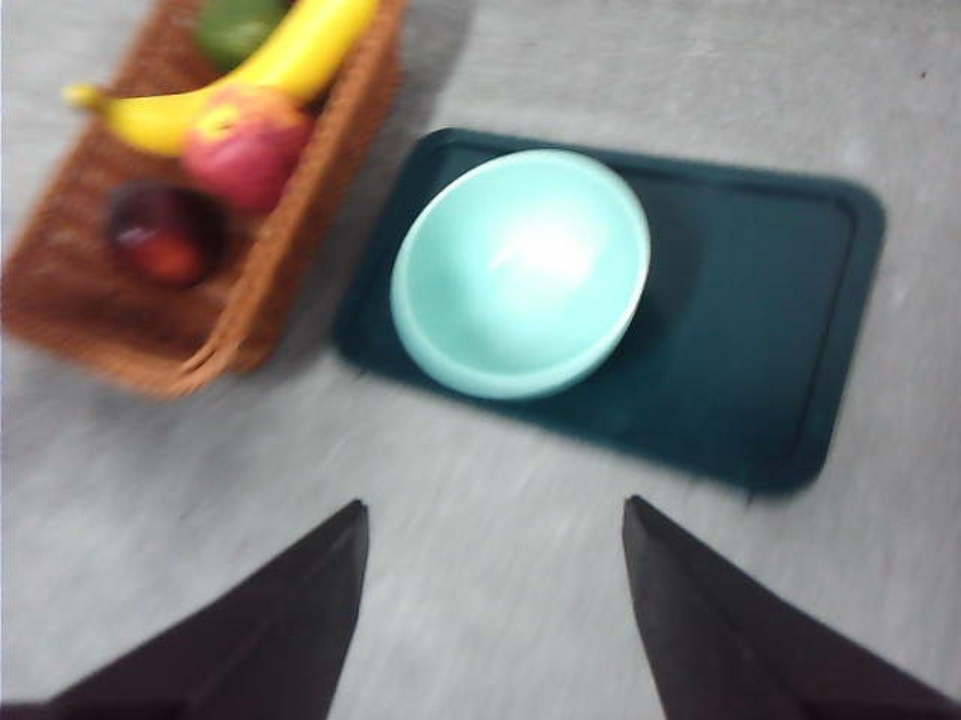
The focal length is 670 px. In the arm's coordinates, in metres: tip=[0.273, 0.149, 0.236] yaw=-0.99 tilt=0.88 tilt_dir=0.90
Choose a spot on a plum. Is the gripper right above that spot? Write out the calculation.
Plum: at (165, 228)
Spot straight below the gripper: (658, 619)
Gap right in the image: about -0.248 m
Gap up in the image: about 0.211 m
Image right, in the arm's axes = (cos(yaw), sin(yaw)) = (cos(-0.99), sin(-0.99)) = (0.549, -0.836)
Image up, in the arm's axes = (-sin(yaw), cos(yaw)) = (0.836, 0.549)
Move = gap right * image right + gap up * image up = -0.248 * (0.549, -0.836) + 0.211 * (0.836, 0.549) = (0.040, 0.323) m
Target = tip + move = (0.273, 0.149) + (0.040, 0.323) = (0.313, 0.472) m
Distance to move = sqrt(0.040^2 + 0.323^2) = 0.325 m
Lined up (within 0.02 m)? 0.325 >= 0.02, so no
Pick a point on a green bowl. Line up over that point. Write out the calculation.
Green bowl: at (518, 278)
Spot straight below the gripper: (658, 619)
Gap right in the image: about -0.055 m
Gap up in the image: about 0.175 m
Image right, in the arm's axes = (cos(yaw), sin(yaw)) = (cos(-0.99), sin(-0.99)) = (0.549, -0.836)
Image up, in the arm's axes = (-sin(yaw), cos(yaw)) = (0.836, 0.549)
Move = gap right * image right + gap up * image up = -0.055 * (0.549, -0.836) + 0.175 * (0.836, 0.549) = (0.116, 0.142) m
Target = tip + move = (0.273, 0.149) + (0.116, 0.142) = (0.389, 0.291) m
Distance to move = sqrt(0.116^2 + 0.142^2) = 0.183 m
Lined up already (within 0.02 m)? 0.183 >= 0.02, so no
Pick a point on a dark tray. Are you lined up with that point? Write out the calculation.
Dark tray: at (723, 383)
Spot straight below the gripper: (658, 619)
Gap right in the image: about 0.042 m
Gap up in the image: about 0.104 m
Image right, in the arm's axes = (cos(yaw), sin(yaw)) = (cos(-0.99), sin(-0.99)) = (0.549, -0.836)
Image up, in the arm's axes = (-sin(yaw), cos(yaw)) = (0.836, 0.549)
Move = gap right * image right + gap up * image up = 0.042 * (0.549, -0.836) + 0.104 * (0.836, 0.549) = (0.110, 0.022) m
Target = tip + move = (0.273, 0.149) + (0.110, 0.022) = (0.383, 0.171) m
Distance to move = sqrt(0.110^2 + 0.022^2) = 0.112 m
Lined up (within 0.02 m)? 0.112 >= 0.02, so no
